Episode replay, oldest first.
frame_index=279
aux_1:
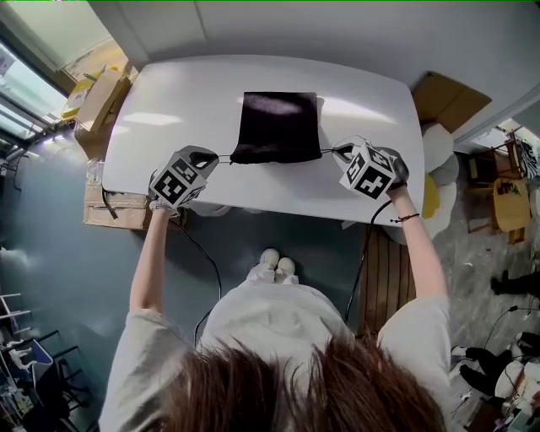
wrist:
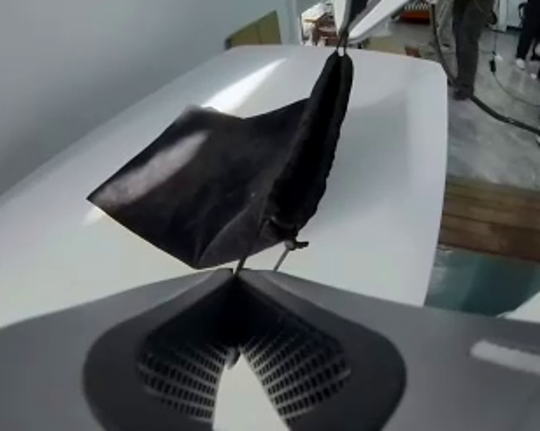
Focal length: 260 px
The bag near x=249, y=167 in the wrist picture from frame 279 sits 33.6 cm from the camera.
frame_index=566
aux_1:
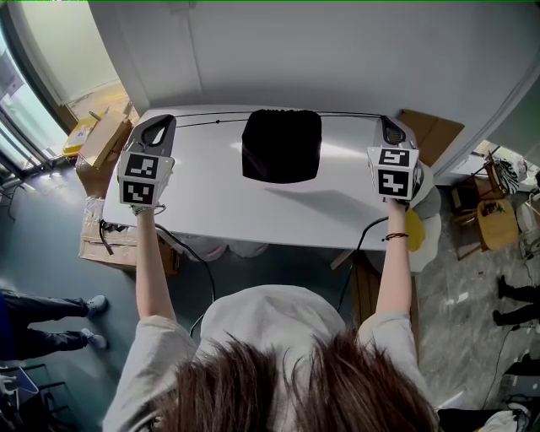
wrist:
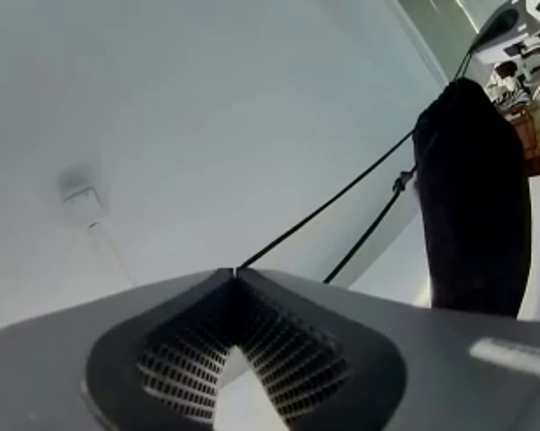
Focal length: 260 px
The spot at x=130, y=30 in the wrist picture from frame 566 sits 55.7 cm from the camera.
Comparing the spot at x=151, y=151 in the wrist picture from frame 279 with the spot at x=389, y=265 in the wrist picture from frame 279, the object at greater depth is the spot at x=151, y=151 in the wrist picture from frame 279.
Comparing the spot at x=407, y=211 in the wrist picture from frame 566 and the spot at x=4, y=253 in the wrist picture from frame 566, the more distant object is the spot at x=407, y=211 in the wrist picture from frame 566.
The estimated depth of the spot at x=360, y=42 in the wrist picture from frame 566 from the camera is 107.1 cm.
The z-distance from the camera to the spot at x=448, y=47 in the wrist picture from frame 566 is 209.8 cm.
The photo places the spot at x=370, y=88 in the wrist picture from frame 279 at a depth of 44.5 cm.
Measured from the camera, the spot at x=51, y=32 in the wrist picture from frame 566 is 44.2 cm away.
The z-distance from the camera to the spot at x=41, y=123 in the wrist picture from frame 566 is 45.9 cm.
